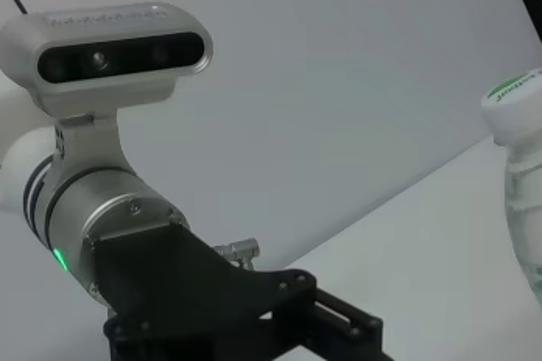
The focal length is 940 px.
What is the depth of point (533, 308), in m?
0.583
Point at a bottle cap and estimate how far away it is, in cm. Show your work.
Position in the image: (527, 103)
Endpoints: (511, 80), (536, 132)
Size in the image = √((536 - 511)² + (132 - 80)²) = 58 px
True size ≈ 2.4 cm
Depth = focal length × true size / size in the image = 940 × 2.4 / 58 = 38.9 cm
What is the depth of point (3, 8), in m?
0.758
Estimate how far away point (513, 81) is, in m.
0.389
